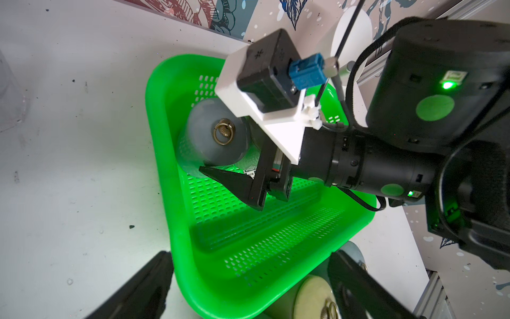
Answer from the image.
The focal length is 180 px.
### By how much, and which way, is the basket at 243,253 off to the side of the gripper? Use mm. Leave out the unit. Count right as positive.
-12

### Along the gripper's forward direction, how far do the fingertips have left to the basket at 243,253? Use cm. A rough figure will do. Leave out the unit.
10

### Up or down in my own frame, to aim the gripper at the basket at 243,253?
down

